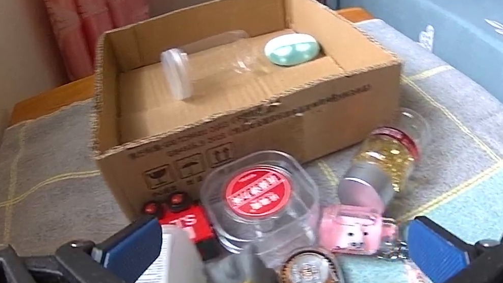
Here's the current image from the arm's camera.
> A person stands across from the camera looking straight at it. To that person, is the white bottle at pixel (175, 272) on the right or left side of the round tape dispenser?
right
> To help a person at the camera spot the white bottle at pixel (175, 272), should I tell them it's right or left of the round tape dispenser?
left
